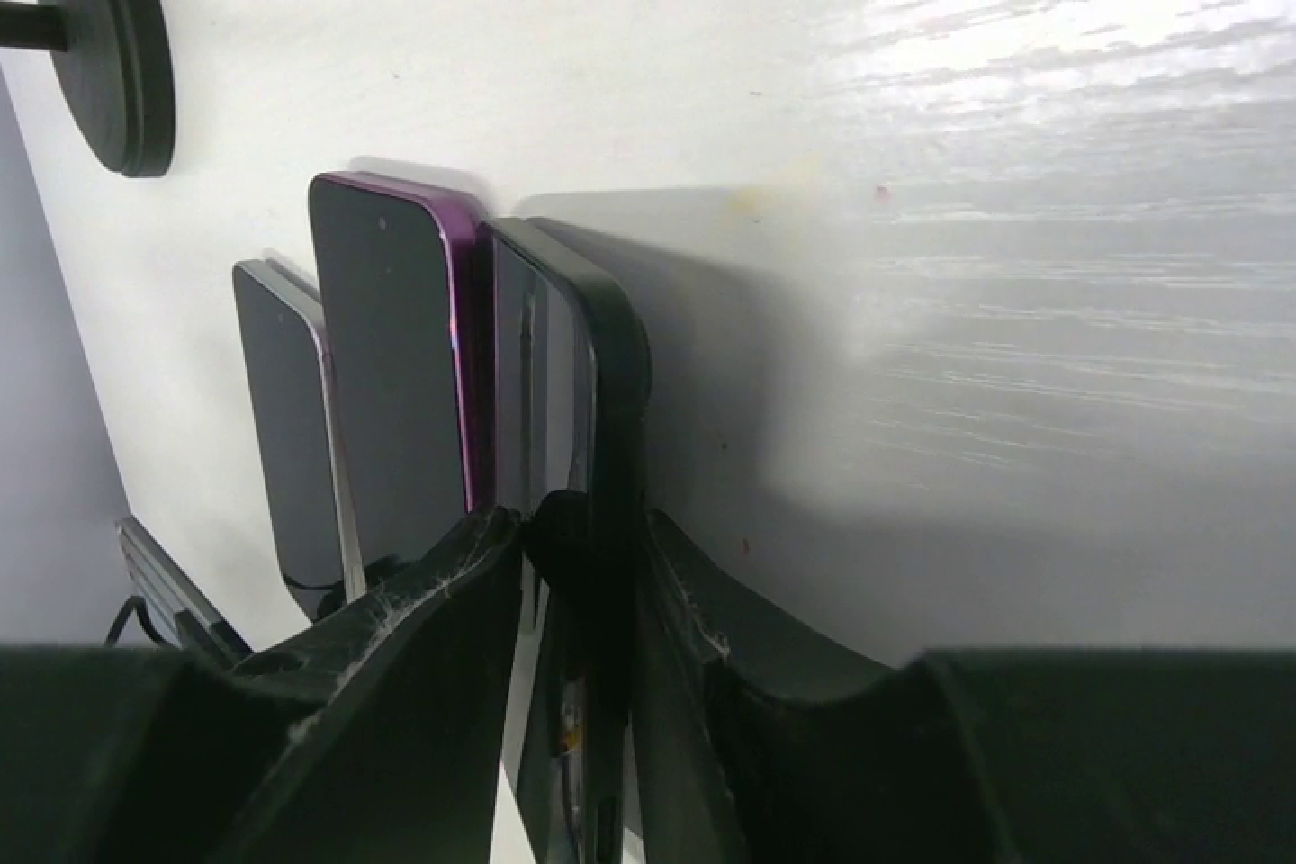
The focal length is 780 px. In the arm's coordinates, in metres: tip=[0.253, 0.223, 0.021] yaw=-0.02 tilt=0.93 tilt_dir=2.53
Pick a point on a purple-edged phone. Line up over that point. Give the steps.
Purple-edged phone: at (402, 265)
Going straight down, the gripper lands at: (620, 502)
Gap right in the picture ~ -0.054 m
Gap up in the picture ~ 0.041 m
Picture right, in the arm's axes = (cos(yaw), sin(yaw)) = (cos(-0.02), sin(-0.02)) = (1.000, -0.020)
Picture up, in the arm's axes = (-sin(yaw), cos(yaw)) = (0.020, 1.000)
Move = gap right * picture right + gap up * picture up = -0.054 * (1.000, -0.020) + 0.041 * (0.020, 1.000) = (-0.053, 0.042) m
New position = tip + move = (0.253, 0.223) + (-0.053, 0.042) = (0.200, 0.265) m
Distance to move = sqrt((-0.053)**2 + 0.042**2) = 0.068 m
Already lined up (within 0.02 m)? 0.068 >= 0.02, so no
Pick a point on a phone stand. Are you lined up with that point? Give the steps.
Phone stand: at (99, 36)
Going straight down, the gripper lands at: (620, 502)
Gap right in the picture ~ -0.258 m
Gap up in the picture ~ 0.095 m
Picture right, in the arm's axes = (cos(yaw), sin(yaw)) = (cos(-0.02), sin(-0.02)) = (1.000, -0.020)
Picture up, in the arm's axes = (-sin(yaw), cos(yaw)) = (0.020, 1.000)
Move = gap right * picture right + gap up * picture up = -0.258 * (1.000, -0.020) + 0.095 * (0.020, 1.000) = (-0.256, 0.100) m
New position = tip + move = (0.253, 0.223) + (-0.256, 0.100) = (-0.003, 0.323) m
Distance to move = sqrt((-0.256)**2 + 0.100**2) = 0.275 m
Lined up (within 0.02 m)? 0.275 >= 0.02, so no
